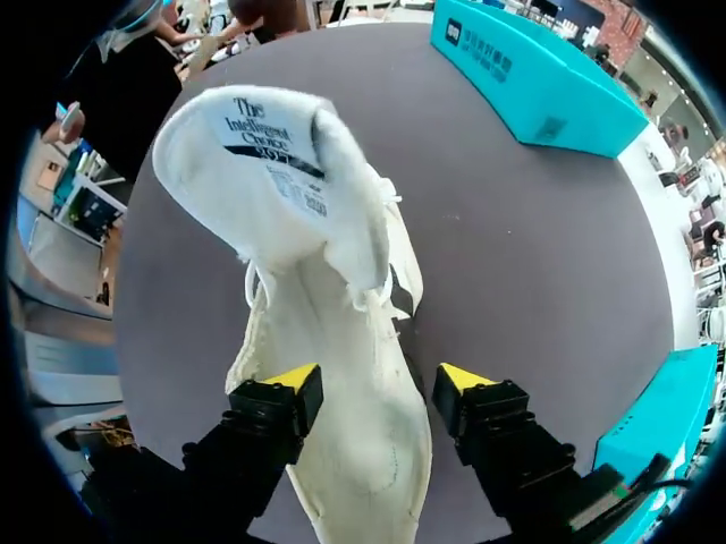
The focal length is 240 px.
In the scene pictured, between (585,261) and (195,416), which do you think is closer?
(195,416)

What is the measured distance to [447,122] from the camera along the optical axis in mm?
246

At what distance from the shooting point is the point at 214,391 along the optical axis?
0.172 m

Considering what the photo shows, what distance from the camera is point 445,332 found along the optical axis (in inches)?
7.42

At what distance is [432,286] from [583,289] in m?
0.184

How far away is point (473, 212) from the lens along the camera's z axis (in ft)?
0.705

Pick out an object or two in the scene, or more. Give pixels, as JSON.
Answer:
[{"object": "shoe", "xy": [339, 340]}]

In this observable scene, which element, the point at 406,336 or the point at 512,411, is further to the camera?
the point at 406,336

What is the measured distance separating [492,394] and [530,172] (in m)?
0.274

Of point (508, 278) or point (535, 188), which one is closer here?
point (508, 278)

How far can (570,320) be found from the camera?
189 millimetres

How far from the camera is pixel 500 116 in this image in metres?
0.251

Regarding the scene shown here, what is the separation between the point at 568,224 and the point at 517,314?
0.462ft

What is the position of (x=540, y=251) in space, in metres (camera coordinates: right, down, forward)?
(0.166, -0.029, 0.206)

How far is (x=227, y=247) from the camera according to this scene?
0.206 metres

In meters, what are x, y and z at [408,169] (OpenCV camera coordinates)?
(0.030, -0.112, 0.226)

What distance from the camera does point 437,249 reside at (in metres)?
0.205

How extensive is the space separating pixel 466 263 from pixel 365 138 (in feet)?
0.576
